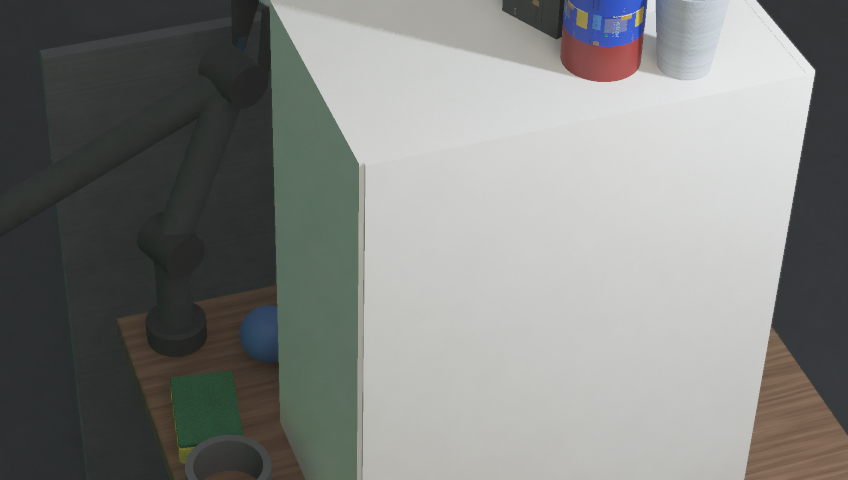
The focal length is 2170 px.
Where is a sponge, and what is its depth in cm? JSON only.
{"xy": [204, 409], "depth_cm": 244.2}
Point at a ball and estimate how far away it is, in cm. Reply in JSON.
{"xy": [261, 334], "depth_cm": 250.3}
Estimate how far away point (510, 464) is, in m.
2.23
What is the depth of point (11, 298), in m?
3.56
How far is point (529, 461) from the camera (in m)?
2.24
